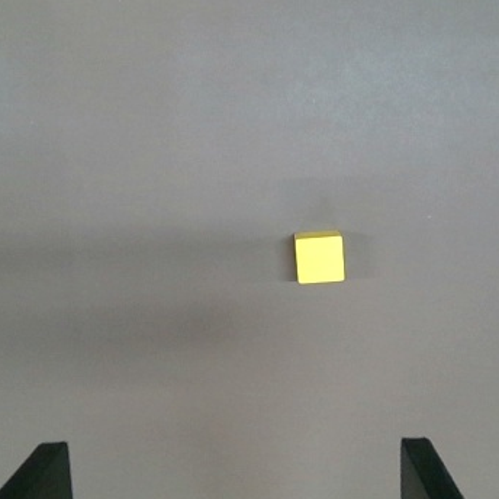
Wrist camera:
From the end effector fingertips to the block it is 0.441 metres.
